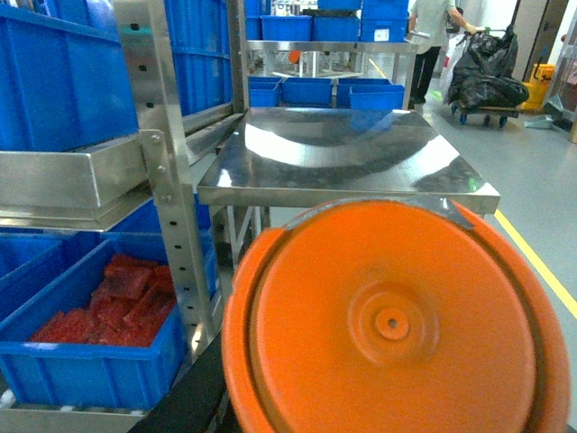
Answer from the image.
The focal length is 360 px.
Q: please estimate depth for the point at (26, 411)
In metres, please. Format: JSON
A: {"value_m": 0.722}
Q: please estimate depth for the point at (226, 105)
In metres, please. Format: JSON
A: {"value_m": 1.089}
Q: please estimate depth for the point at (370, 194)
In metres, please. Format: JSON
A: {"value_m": 0.650}
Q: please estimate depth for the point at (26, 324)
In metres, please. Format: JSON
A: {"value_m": 0.783}
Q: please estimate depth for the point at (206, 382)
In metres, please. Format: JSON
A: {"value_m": 0.072}
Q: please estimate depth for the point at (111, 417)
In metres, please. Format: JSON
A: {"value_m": 0.717}
